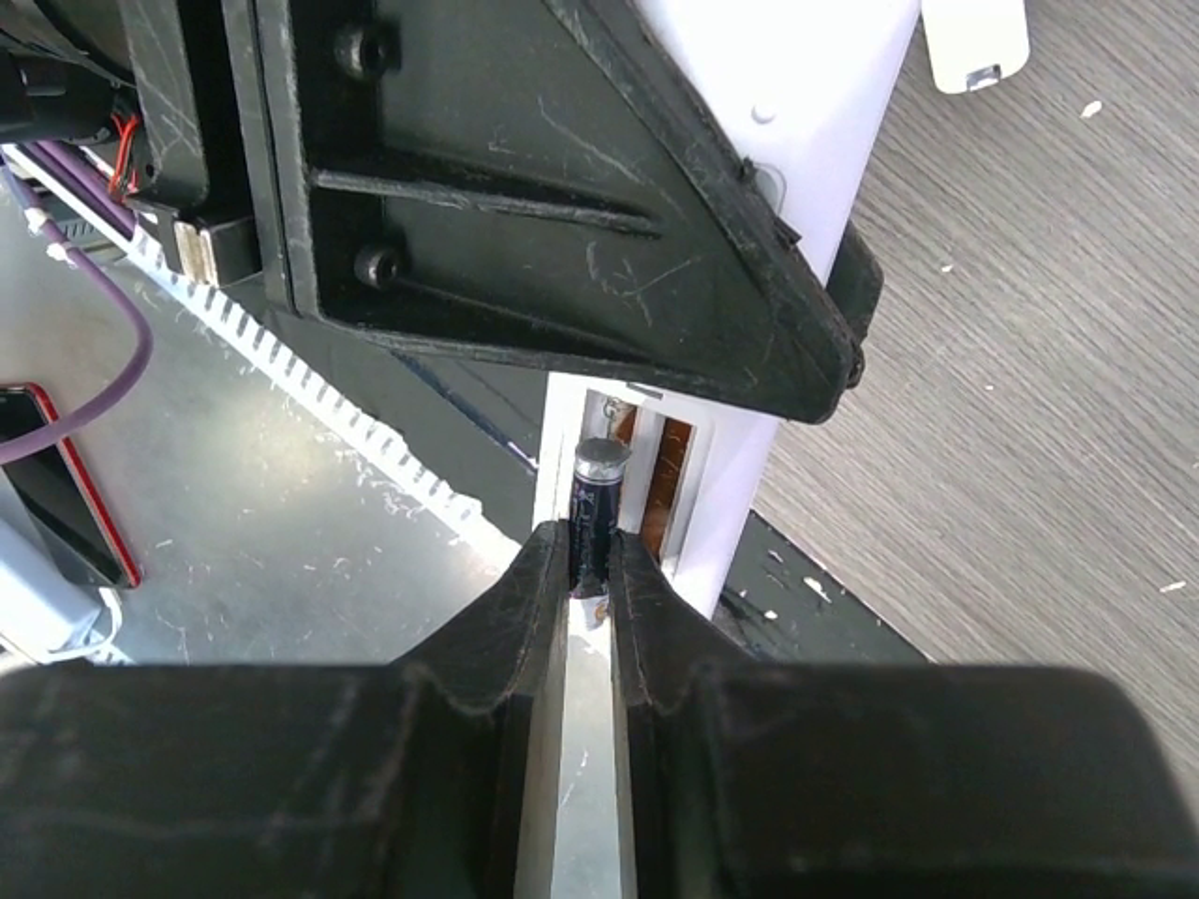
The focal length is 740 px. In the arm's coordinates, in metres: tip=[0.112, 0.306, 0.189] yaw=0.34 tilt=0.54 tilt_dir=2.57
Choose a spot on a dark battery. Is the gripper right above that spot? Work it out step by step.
Dark battery: at (602, 457)
Going straight down, the gripper lands at: (745, 316)
Offset right in the picture ≈ 0.006 m, after correcting for the viewing angle (in raw pixels, the point is left of the landing spot)
Offset up in the picture ≈ 0.022 m, after correcting for the viewing angle (in raw pixels, the point is below the landing spot)
Picture right, in the arm's axes = (cos(yaw), sin(yaw)) = (cos(0.34), sin(0.34)) = (0.943, 0.333)
Picture up, in the arm's axes = (-sin(yaw), cos(yaw)) = (-0.333, 0.943)
Move = offset right * picture right + offset up * picture up = 0.006 * (0.943, 0.333) + 0.022 * (-0.333, 0.943) = (-0.002, 0.023) m
Target = tip + move = (0.112, 0.306) + (-0.002, 0.023) = (0.110, 0.329) m
Length of the move = sqrt((-0.002)^2 + 0.023^2) = 0.023 m
Lined up (within 0.02 m)? 0.023 >= 0.02, so no
